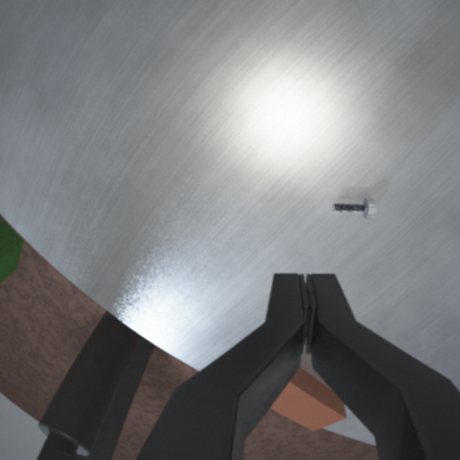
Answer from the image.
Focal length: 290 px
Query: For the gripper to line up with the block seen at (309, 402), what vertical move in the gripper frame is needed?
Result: Down 11.6 cm
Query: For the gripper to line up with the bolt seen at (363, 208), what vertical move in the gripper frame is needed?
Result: Up 1.9 cm
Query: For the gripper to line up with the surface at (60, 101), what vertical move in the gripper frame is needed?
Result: Up 7.8 cm
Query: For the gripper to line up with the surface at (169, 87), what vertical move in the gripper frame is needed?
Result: Up 7.5 cm
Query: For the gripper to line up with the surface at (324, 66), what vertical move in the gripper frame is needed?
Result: Up 8.2 cm
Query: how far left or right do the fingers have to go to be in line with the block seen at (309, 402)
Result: Right 1.4 cm
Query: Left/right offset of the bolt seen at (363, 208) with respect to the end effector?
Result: Right 3.0 cm
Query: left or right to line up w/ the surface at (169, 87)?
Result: Left
